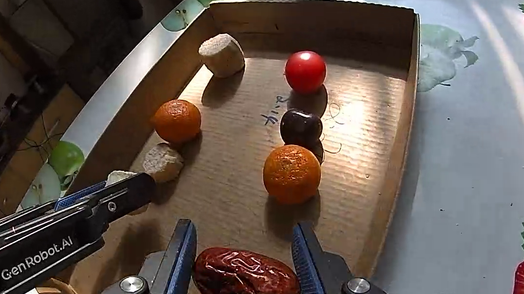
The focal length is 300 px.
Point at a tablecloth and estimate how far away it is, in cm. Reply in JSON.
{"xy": [490, 116], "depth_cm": 15.2}
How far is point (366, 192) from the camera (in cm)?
16.1
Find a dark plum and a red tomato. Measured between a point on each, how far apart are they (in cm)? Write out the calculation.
Dark plum: pixel (300, 128), depth ≈ 17.6 cm
Red tomato: pixel (305, 72), depth ≈ 19.5 cm
Offset in the image plane ≈ 4.0 cm
Depth offset = 19.5 - 17.6 = 1.9 cm
Distance = sqrt(offset in the image plane^2 + depth offset^2) = sqrt(4.0^2 + 1.9^2) = 4.4 cm
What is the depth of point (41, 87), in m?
1.410
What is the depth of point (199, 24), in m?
0.274
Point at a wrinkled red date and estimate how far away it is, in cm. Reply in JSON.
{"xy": [247, 287], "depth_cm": 9.6}
